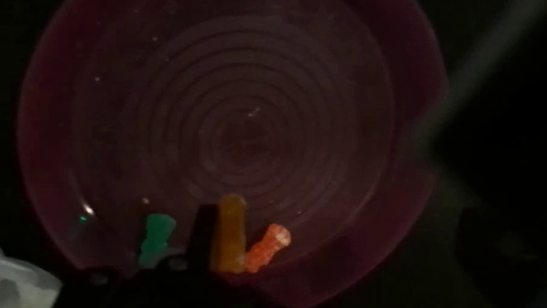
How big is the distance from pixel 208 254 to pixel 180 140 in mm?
90

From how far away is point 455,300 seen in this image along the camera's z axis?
0.910 ft

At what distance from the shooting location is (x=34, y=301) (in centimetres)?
20.5

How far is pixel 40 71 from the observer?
0.161m

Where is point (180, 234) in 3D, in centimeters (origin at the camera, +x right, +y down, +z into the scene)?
(-4.7, 4.1, 22.0)

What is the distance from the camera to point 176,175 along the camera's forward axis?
20.8 centimetres

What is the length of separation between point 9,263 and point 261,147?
0.127 meters

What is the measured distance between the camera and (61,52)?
165mm

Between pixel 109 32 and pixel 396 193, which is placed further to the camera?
pixel 396 193

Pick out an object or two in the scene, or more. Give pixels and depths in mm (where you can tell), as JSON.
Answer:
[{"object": "purple plate", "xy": [239, 77], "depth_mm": 199}, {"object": "red-orange candy", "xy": [270, 248], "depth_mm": 226}, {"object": "yellow-orange candy", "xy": [231, 234]}, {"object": "green candy", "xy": [157, 237], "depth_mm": 213}]

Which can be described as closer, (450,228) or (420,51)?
(420,51)

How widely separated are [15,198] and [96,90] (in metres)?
0.065

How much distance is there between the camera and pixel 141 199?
0.209m

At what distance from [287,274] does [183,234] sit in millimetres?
61

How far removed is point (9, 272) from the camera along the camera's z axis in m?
0.196

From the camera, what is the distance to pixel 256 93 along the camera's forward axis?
0.203 meters

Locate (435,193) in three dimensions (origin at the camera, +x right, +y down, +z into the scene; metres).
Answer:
(0.089, 0.022, 0.245)

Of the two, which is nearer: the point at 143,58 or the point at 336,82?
the point at 143,58
